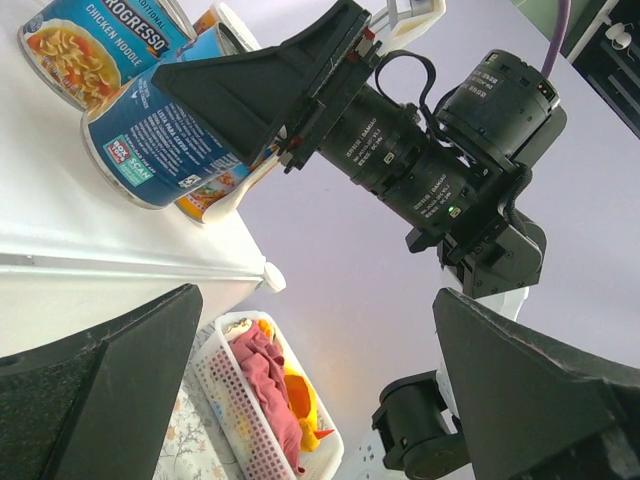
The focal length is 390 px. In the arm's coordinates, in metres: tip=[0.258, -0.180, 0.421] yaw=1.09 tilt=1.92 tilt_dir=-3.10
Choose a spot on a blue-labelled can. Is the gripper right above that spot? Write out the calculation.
Blue-labelled can: at (152, 150)
Spot straight below the gripper: (123, 423)
Error right in the image ≈ -0.107 m (measured in the arm's xy plane; from this camera angle, the point appears right of the landing spot)
Error up in the image ≈ 0.129 m
Image right, in the arm's axes = (cos(yaw), sin(yaw)) = (cos(1.09), sin(1.09)) = (0.462, 0.887)
Image up, in the arm's axes = (-sin(yaw), cos(yaw)) = (-0.887, 0.462)
Move = error right × image right + error up × image up = -0.107 × (0.462, 0.887) + 0.129 × (-0.887, 0.462) = (-0.164, -0.035) m
New position = tip + move = (0.258, -0.180) + (-0.164, -0.035) = (0.094, -0.215) m
Distance to move = √((-0.164)² + (-0.035)²) = 0.168 m
Lined up (within 0.02 m)? 0.168 ≥ 0.02, so no
